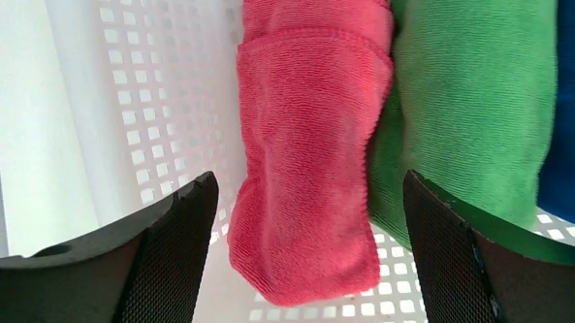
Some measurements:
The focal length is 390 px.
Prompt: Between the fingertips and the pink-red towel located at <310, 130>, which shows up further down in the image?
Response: In the image, the fingertips appear further down.

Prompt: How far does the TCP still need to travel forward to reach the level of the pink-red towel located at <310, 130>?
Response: 45mm from the fingertips.

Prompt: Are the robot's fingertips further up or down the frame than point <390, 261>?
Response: The robot's fingertips are further up in the frame.

